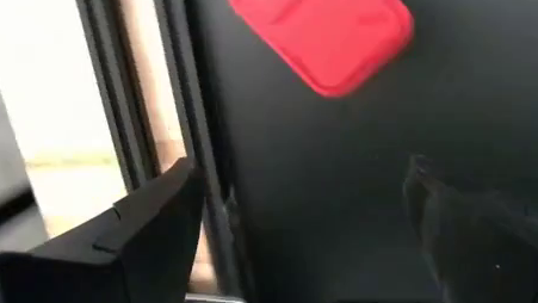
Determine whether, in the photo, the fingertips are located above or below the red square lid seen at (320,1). below
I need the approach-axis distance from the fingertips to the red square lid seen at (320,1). ~52 millimeters
